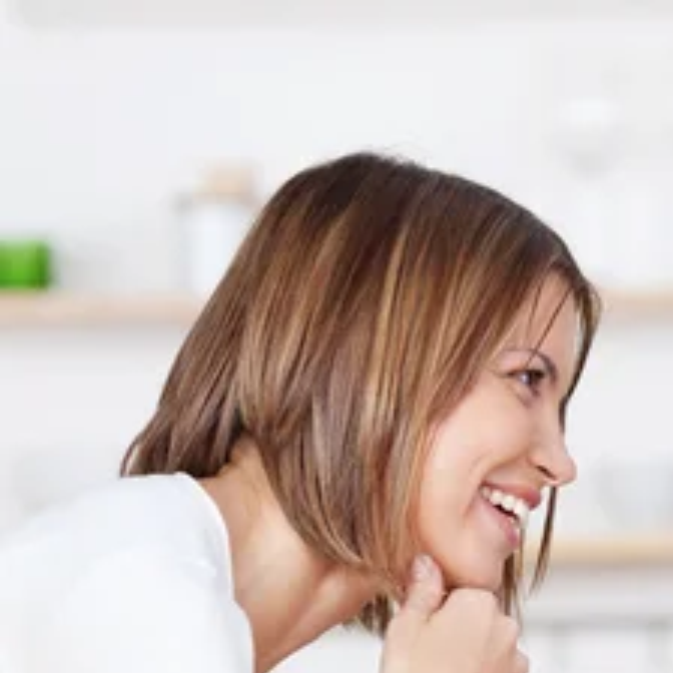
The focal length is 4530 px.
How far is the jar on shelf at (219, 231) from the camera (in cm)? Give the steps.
Edge pixels: (250, 165), (183, 287)
Real size ≈ 13.7 cm
Apparent size = √((250 - 183)² + (287 - 165)²) = 139 px
Distance = focal length × real size / apparent size = 4530 × 13.7 / 139 = 446.5 cm
